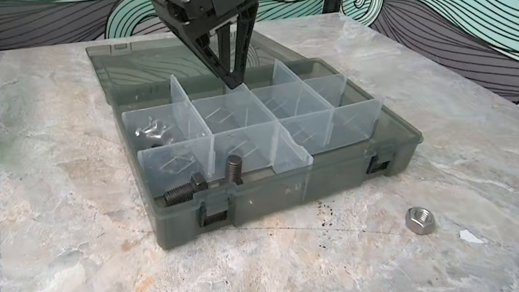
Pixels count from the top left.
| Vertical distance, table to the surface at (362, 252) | 0.00 m |
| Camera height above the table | 0.27 m |
